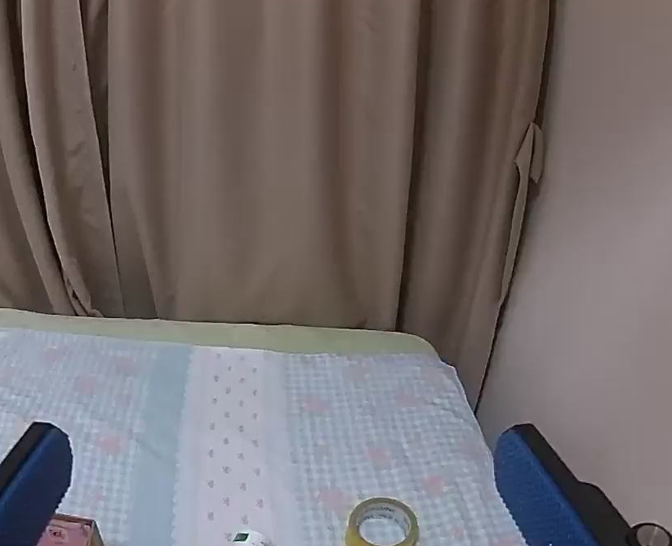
From where the picture was taken, the surface at x=418, y=207 is about 103 cm away.
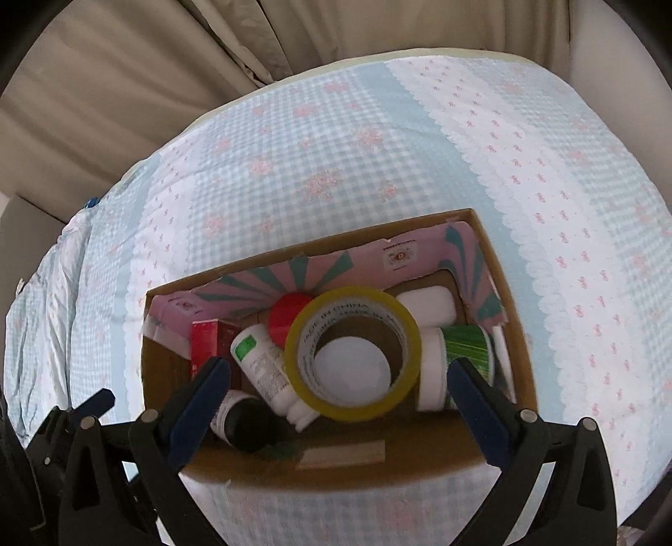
From where the picture was taken, the surface at x=360, y=294 is about 18 cm away.
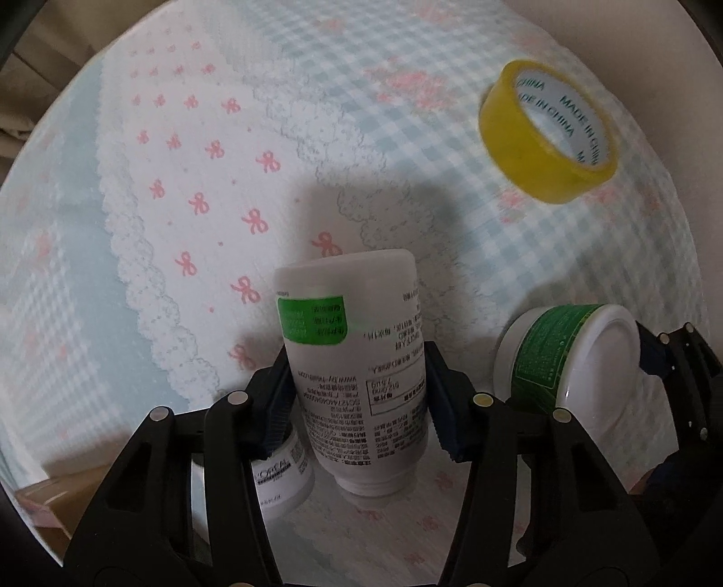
From where the picture was taken, the surface at x=171, y=102 is about 14 cm away.
